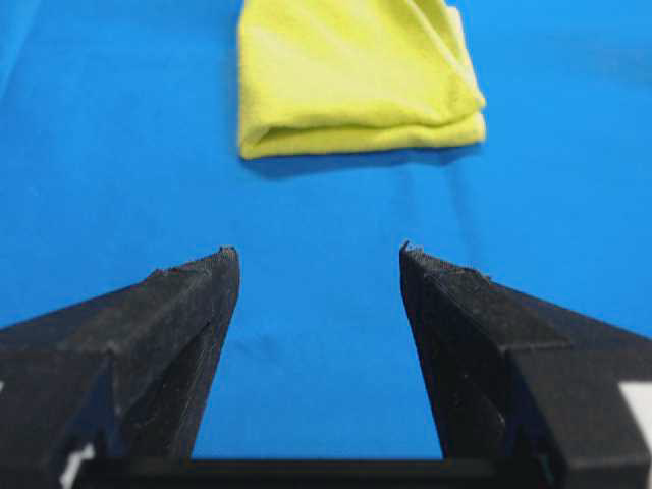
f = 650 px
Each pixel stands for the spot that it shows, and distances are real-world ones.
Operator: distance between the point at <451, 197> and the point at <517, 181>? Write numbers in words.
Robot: four centimetres
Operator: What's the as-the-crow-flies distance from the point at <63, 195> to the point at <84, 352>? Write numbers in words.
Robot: thirty centimetres
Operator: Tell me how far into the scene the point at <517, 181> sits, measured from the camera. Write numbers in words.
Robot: thirty-seven centimetres
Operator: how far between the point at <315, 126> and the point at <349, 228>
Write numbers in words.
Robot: seven centimetres
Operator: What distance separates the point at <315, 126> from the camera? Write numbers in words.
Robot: thirty-eight centimetres
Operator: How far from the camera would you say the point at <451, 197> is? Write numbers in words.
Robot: thirty-seven centimetres
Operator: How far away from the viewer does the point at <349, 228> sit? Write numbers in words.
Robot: thirty-five centimetres
